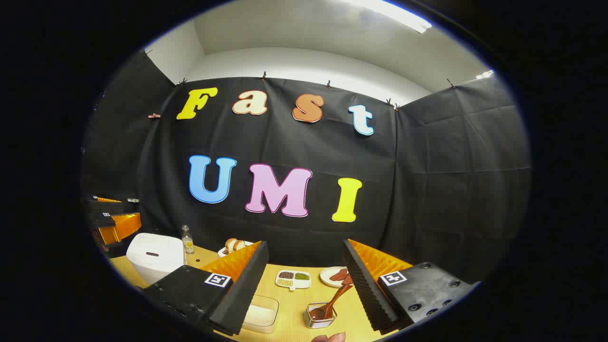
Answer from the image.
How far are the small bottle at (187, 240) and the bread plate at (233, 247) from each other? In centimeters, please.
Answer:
approx. 32.9 centimeters
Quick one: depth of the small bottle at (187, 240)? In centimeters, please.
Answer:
approx. 53.3 centimeters
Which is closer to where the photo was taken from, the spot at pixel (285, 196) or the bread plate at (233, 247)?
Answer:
the bread plate at (233, 247)
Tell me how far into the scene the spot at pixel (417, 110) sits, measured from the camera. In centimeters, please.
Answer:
approx. 82.0 centimeters
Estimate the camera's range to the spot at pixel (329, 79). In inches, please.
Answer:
approx. 40.2 inches
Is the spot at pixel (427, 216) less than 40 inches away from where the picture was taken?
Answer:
yes
